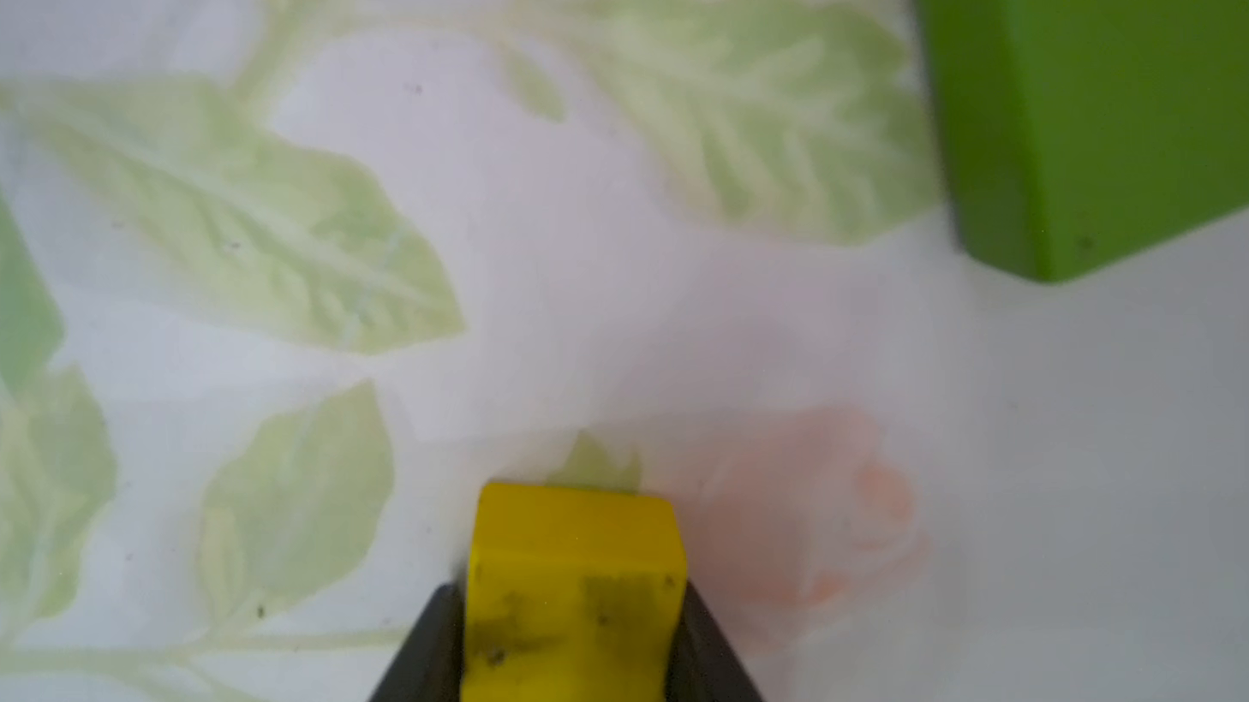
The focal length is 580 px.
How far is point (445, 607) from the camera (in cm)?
8.5
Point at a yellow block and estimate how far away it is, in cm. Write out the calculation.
Pixel: (573, 601)
Edges: (465, 623), (671, 638)
Size in the image = sqrt((671 - 465)**2 + (638 - 623)**2) = 207 px
Actual size ~ 2.8 cm
Depth = focal length * actual size / size in the image = 580 * 2.8 / 207 = 7.8 cm
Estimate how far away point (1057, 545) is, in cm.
9.6
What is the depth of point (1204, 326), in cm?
8.5
